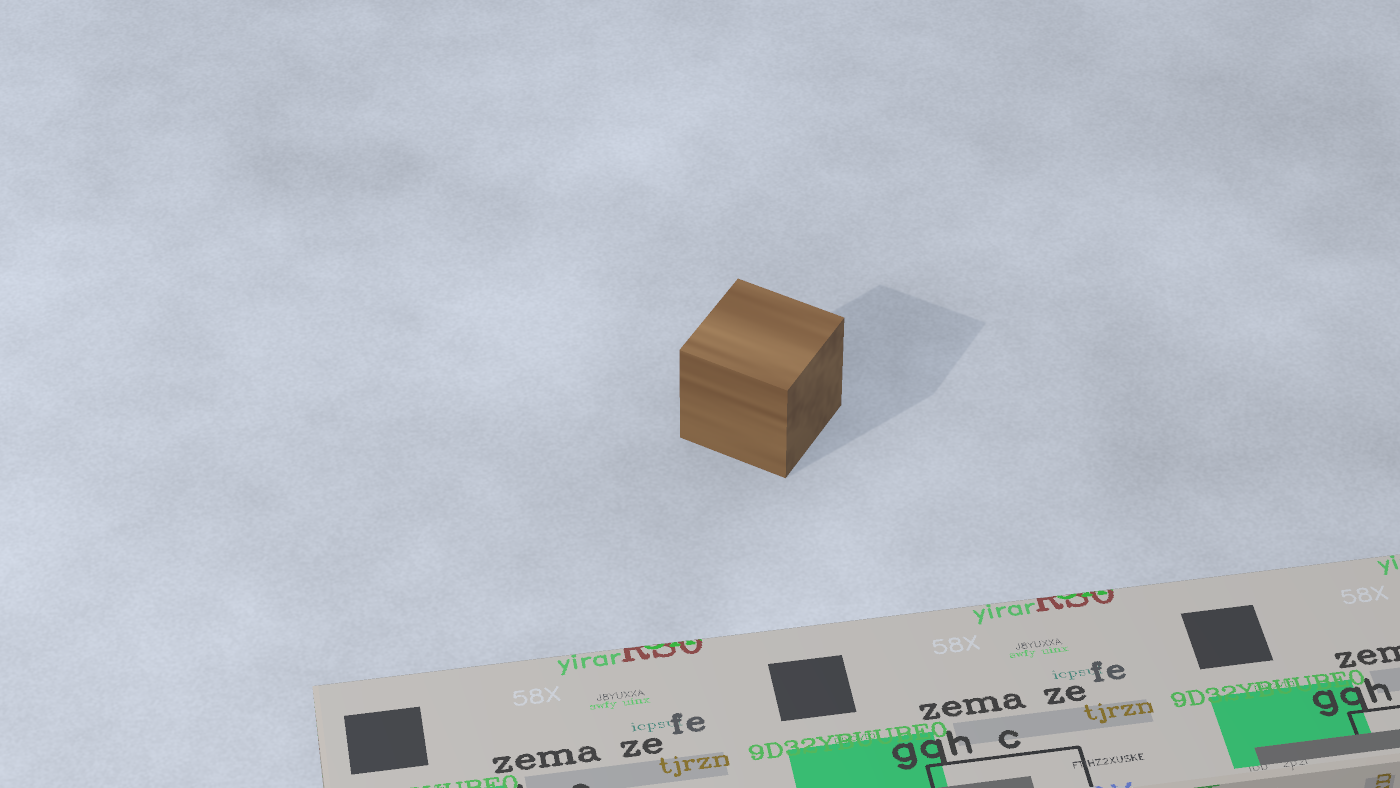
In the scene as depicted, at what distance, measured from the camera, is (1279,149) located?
2.466ft

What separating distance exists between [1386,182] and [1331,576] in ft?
0.713

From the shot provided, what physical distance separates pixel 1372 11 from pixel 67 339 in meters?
0.280

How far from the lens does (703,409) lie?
68.4 centimetres

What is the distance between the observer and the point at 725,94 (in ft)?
2.508

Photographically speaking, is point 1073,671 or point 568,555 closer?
point 1073,671

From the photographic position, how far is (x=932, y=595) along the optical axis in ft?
2.175

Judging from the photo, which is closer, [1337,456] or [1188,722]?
[1188,722]

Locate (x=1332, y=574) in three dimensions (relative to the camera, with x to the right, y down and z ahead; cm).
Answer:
(9.2, 2.6, 54.3)

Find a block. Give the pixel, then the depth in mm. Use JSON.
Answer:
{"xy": [761, 377], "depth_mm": 671}

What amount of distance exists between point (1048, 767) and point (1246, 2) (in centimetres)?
30.8

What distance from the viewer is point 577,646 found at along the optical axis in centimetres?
65.4

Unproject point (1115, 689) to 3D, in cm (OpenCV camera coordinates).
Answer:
(5.8, 4.2, 52.7)

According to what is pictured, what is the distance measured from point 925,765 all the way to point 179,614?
18.9 cm

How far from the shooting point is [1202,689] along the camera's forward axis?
0.527 metres

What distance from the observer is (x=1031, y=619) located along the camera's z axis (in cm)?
53.7

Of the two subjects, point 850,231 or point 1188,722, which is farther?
point 850,231

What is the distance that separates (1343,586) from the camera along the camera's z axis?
1.777 feet
